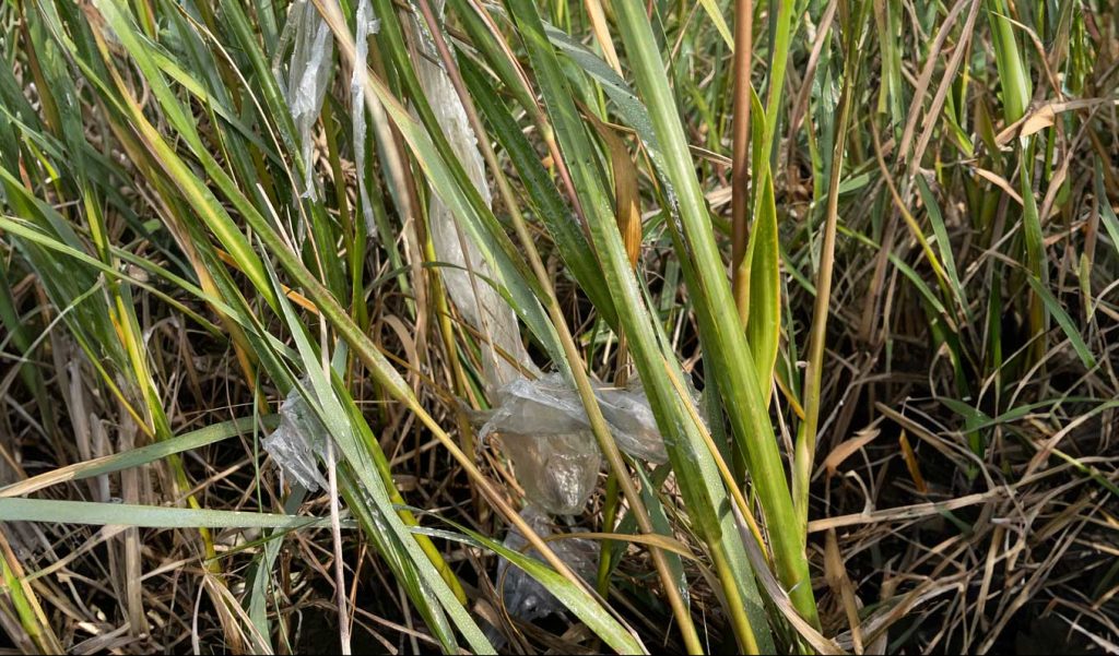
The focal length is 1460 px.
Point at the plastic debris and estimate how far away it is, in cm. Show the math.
Location: (570, 414)
Edges: (497, 401), (656, 427)
Size in pixels = √((656 - 497)² + (427 - 401)²) = 161 px
Physical size ≈ 6.8 cm
Distance = focal length · physical size / size in pixels = 1460 · 6.8 / 161 = 61.7 cm
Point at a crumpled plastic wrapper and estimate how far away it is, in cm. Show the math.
Location: (567, 436)
Edges: (480, 436), (659, 436)
Size in pixels = 659 - 480 = 179 px
Physical size ≈ 7.8 cm
Distance = focal length · physical size / size in pixels = 1460 · 7.8 / 179 = 63.6 cm
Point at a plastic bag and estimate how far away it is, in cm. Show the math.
Location: (526, 586)
Edges: (506, 610), (577, 528)
Size in pixels = √((577 - 506)² + (610 - 528)²) = 108 px
Physical size ≈ 5.2 cm
Distance = focal length · physical size / size in pixels = 1460 · 5.2 / 108 = 70.3 cm
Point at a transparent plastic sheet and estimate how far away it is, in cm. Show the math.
Location: (521, 400)
Edges: (414, 24), (585, 502)
Size in pixels = √((585 - 414)² + (502 - 24)²) = 508 px
Physical size ≈ 22.9 cm
Distance = focal length · physical size / size in pixels = 1460 · 22.9 / 508 = 65.8 cm
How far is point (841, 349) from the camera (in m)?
0.800
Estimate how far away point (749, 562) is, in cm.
57.9
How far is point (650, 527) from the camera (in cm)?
57.7
